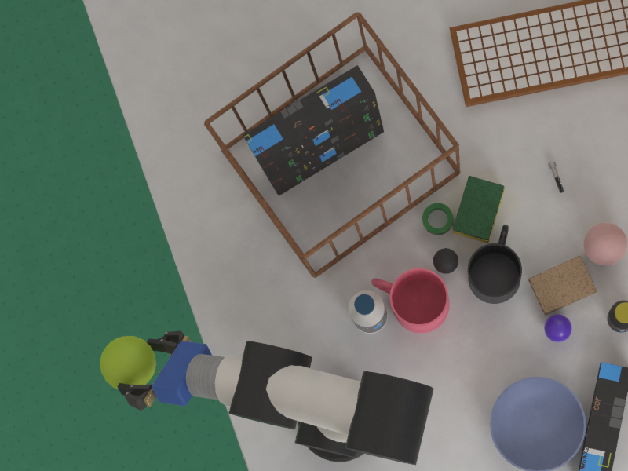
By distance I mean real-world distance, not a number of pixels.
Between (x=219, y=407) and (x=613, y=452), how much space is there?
3.604 ft

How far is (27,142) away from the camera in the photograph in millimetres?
4111

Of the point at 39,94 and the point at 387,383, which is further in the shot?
the point at 39,94

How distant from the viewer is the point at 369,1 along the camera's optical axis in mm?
3282

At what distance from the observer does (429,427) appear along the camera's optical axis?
3.173 metres

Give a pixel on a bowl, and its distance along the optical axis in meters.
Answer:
[538, 424], 3.156 meters

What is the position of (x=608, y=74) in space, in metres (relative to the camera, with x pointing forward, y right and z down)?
(3.218, 0.464, -0.253)

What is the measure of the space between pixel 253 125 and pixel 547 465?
2.317 feet

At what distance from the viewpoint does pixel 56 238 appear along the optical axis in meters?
4.077

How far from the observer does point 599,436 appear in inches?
122.54

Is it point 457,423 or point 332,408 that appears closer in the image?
point 332,408

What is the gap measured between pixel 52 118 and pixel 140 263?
348 millimetres

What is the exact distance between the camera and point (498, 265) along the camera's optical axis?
3.197 meters

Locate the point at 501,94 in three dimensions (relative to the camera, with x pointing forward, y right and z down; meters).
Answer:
(3.227, 0.296, -0.222)

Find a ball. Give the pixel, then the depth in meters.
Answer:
(557, 328), 3.137 meters

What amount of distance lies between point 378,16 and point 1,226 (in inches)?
44.91

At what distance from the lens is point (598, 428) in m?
3.114

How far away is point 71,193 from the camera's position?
4088mm

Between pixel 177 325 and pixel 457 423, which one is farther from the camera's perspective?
pixel 177 325
